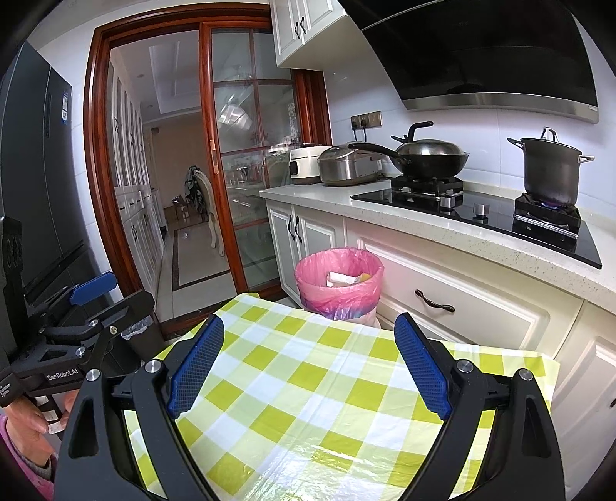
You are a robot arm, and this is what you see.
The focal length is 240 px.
1. How far off is the table near (308, 416) from whoever took this picture? (Unit: inches)
Its depth is about 12.3 inches.
2. Who's farther from the camera here, pixel (178, 172) or pixel (325, 277)?
Pixel (178, 172) is more distant.
3. For this image, determine the depth of pixel (290, 264). (Unit: inches)
Maybe 54.0 inches.
4. Seen from the camera, which is farther off, pixel (134, 245) or pixel (400, 411)?
It would be pixel (134, 245).
5. Can you measure the table near (308, 416) to pixel (400, 411)? (Unit: inches)
The distance is about 5.8 inches.
6. Please tell me the depth of pixel (427, 424) as seen from the camera. (Unit: inches)
Roughly 10.2 inches.
